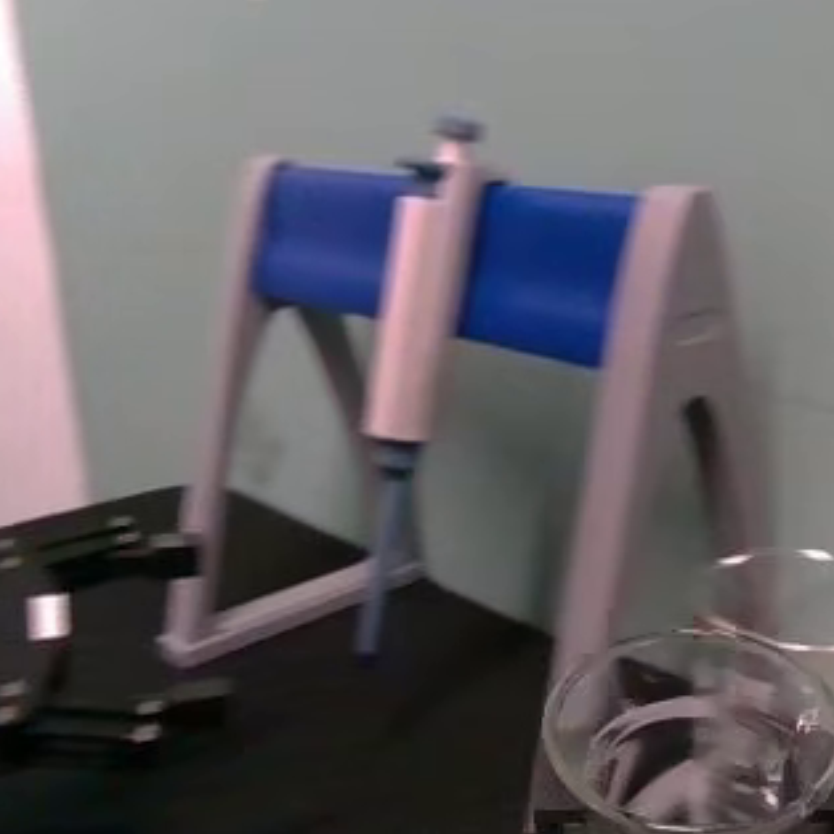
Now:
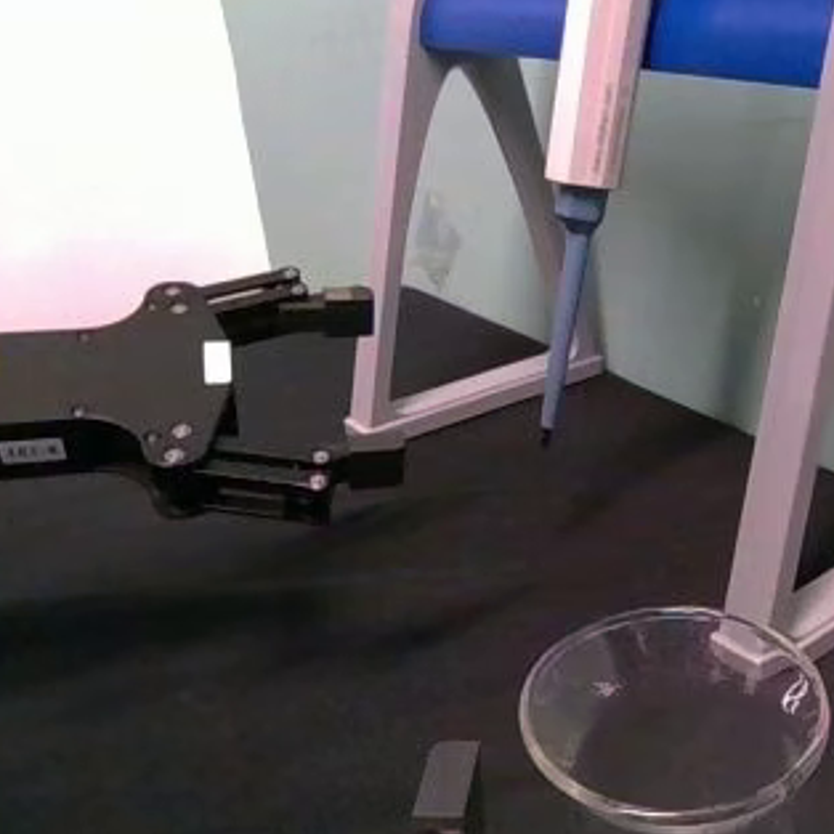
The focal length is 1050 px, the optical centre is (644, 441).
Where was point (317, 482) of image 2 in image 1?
[144, 733]
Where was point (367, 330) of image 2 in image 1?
[195, 571]
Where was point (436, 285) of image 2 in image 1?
[259, 487]
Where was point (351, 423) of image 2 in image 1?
[170, 641]
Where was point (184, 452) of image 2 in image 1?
[12, 712]
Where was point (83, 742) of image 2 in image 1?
out of view
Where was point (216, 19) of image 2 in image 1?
[38, 222]
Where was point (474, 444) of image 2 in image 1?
[294, 658]
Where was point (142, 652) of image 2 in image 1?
out of view
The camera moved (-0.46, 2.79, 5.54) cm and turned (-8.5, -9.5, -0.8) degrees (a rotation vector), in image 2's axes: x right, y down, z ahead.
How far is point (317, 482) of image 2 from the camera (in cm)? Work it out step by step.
Match in image 1: (144, 733)
Lens distortion: small
Without the rotation = (144, 733) rotated by (8.5, 9.5, 0.8) degrees = (352, 553)
Disparity in y = 553 − 482 = 71 px
Pixels from centre = 553 − 441 = 112 px
Depth = (focal length × move down − pixels from centre × move ahead) / disparity = (1050 × 2.79 − 112 × 5.54) / 71 = (2929.5 − 620.48) / 71 = 2309.02 / 71 = 32.5 cm
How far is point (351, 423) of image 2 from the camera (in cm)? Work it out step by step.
Match in image 1: (170, 641)
Lens distortion: small
Without the rotation = (170, 641) rotated by (8.5, 9.5, 0.8) degrees = (371, 471)
Disparity in y = 471 − 423 = 48 px
Pixels from centre = 471 − 441 = 30 px
Depth = (focal length × move down − pixels from centre × move ahead) / disparity = (1050 × 2.79 − 30 × 5.54) / 48 = (2929.5 − 166.2) / 48 = 2763.3 / 48 = 57.6 cm
